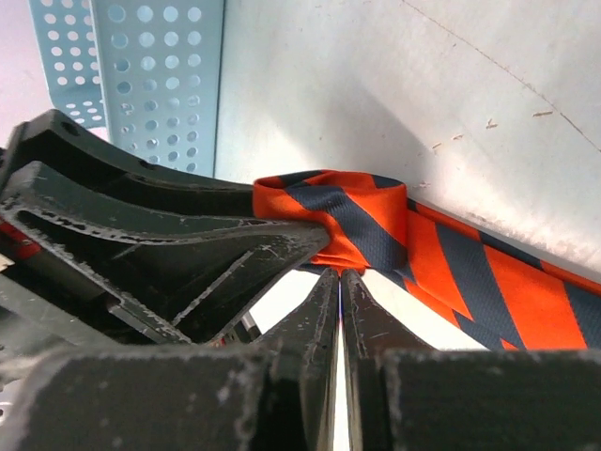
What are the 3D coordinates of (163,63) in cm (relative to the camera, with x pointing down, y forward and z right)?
(-10.6, 27.2, -8.8)

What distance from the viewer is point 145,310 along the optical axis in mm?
165

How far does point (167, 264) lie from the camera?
0.564 ft

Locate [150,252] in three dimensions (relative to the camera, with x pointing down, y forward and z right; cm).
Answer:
(1.1, 16.6, -5.9)

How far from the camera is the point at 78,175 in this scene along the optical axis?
0.173 m

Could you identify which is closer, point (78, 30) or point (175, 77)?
point (175, 77)

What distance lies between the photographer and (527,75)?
5.12 inches

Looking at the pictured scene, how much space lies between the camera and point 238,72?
287 mm

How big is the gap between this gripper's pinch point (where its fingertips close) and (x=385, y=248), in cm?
3.9

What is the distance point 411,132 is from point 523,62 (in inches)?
2.18

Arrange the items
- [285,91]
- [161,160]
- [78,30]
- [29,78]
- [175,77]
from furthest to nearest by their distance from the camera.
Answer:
1. [29,78]
2. [78,30]
3. [161,160]
4. [175,77]
5. [285,91]

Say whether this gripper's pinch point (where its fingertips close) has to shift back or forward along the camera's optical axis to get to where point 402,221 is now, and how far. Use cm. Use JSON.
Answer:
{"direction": "forward", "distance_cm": 2.9}

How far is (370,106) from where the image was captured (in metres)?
0.193

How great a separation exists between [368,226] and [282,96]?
0.382 feet

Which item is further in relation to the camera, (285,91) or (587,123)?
(285,91)

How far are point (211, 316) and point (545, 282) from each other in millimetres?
141

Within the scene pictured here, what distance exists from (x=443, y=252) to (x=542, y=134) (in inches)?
2.40

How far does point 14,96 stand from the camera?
49.7 centimetres

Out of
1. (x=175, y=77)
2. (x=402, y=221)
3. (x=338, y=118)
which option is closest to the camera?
(x=402, y=221)

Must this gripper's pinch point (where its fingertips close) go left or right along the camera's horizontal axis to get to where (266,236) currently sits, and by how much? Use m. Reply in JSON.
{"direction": "left", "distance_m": 0.029}

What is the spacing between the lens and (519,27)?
12.8 cm

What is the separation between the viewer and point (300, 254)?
190 millimetres

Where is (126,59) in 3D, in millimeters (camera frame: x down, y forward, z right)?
(-101, 256, -105)

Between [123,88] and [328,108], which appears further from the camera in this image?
[123,88]

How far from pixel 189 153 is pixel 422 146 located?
0.213 m

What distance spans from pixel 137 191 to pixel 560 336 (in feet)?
0.578

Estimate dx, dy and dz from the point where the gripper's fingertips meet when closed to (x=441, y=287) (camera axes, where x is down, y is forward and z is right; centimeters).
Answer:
(0.9, 2.3, 4.7)
